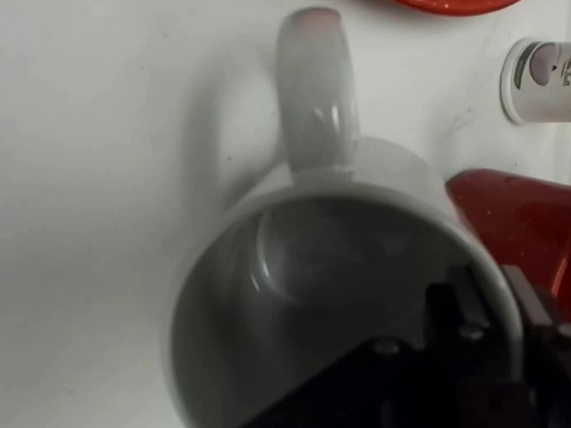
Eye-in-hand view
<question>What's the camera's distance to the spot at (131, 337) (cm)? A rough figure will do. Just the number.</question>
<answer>20</answer>
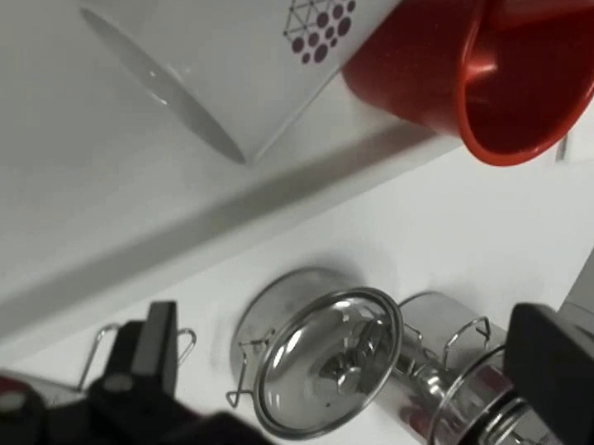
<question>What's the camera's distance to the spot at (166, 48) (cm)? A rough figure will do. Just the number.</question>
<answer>18</answer>
